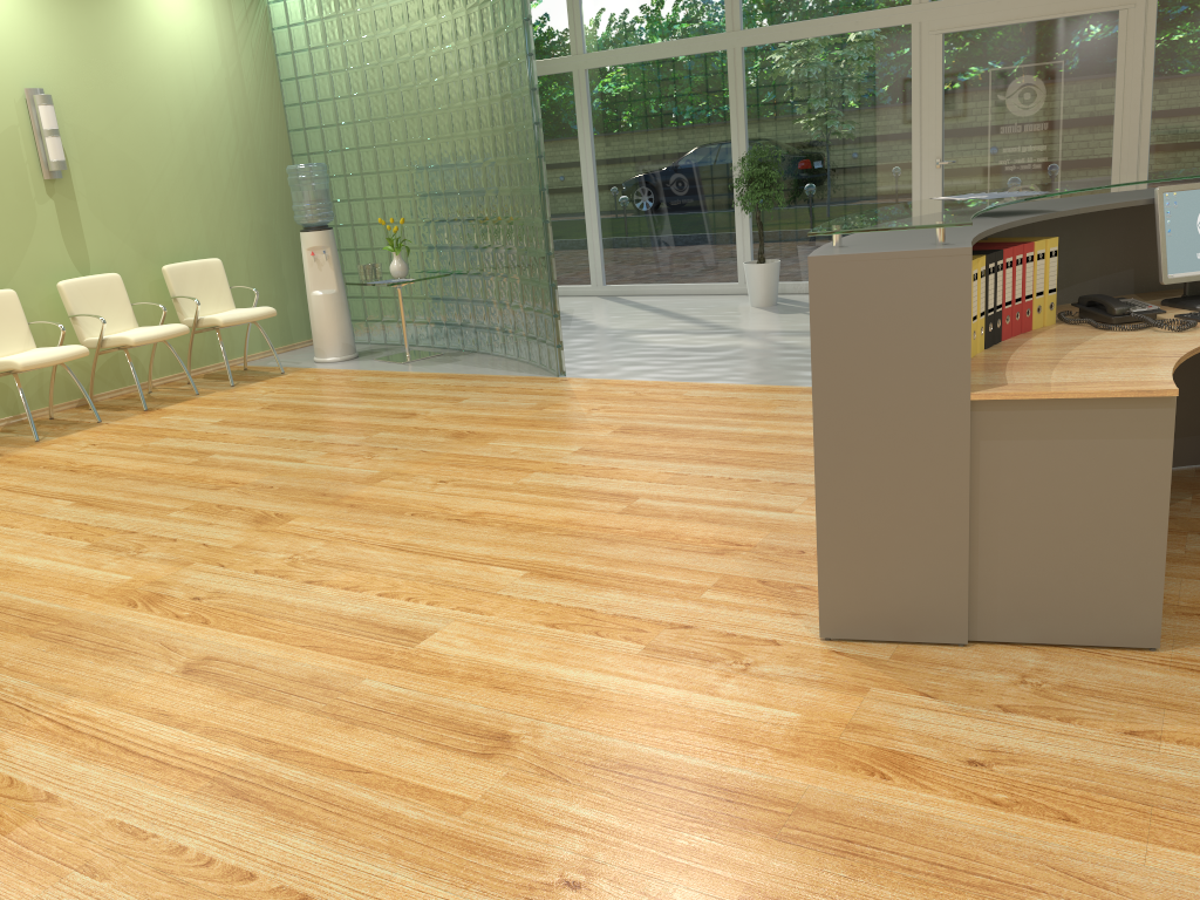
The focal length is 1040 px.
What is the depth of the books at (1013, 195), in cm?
330.0
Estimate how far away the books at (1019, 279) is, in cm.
338.2
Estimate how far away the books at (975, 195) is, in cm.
339.2
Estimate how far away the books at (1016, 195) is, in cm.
331.8
